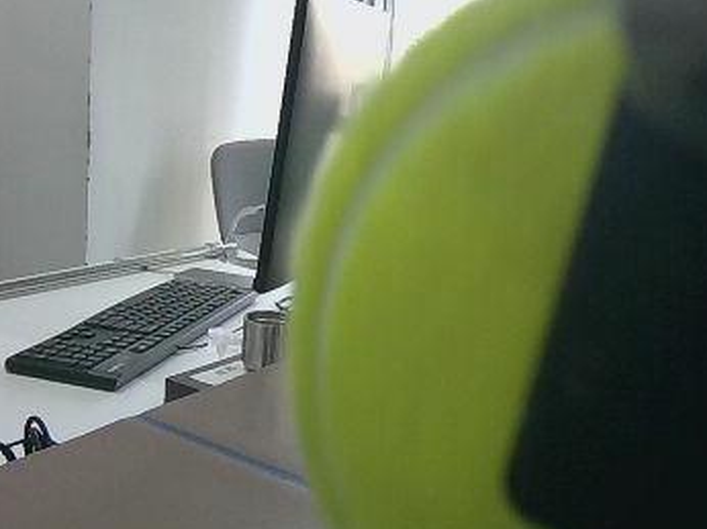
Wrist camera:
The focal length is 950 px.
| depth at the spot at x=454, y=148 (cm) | 11 |
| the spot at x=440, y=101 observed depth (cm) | 13 |
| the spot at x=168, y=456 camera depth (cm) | 67 |
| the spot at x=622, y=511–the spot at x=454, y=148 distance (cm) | 5 |
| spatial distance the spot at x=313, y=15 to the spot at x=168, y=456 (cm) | 50 |
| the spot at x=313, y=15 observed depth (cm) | 96 |
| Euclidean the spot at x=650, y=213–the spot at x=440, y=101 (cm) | 4 |
